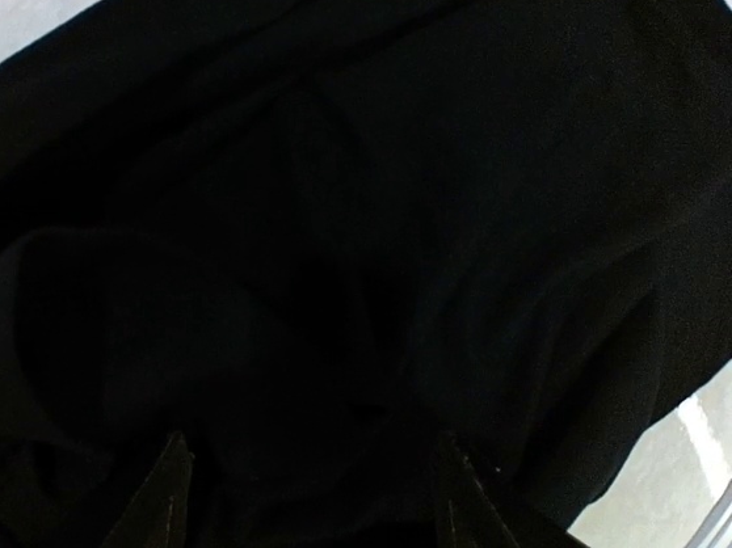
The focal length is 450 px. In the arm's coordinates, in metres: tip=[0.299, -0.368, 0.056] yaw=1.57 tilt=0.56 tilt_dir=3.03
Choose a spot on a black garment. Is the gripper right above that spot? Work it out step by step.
Black garment: pixel (357, 188)
Spot straight below the gripper: (302, 412)
Offset right in the picture ≈ 0.019 m
Offset up in the picture ≈ 0.073 m
Picture right, in the arm's axes = (cos(yaw), sin(yaw)) = (cos(1.57), sin(1.57)) = (0.001, 1.000)
Picture up, in the arm's axes = (-sin(yaw), cos(yaw)) = (-1.000, 0.001)
Move = offset right * picture right + offset up * picture up = 0.019 * (0.001, 1.000) + 0.073 * (-1.000, 0.001) = (-0.073, 0.019) m
Goal = tip + move = (0.299, -0.368) + (-0.073, 0.019) = (0.226, -0.349) m
Distance to move = sqrt((-0.073)^2 + 0.019^2) = 0.075 m
Lined up (within 0.02 m)? 0.075 >= 0.02, so no
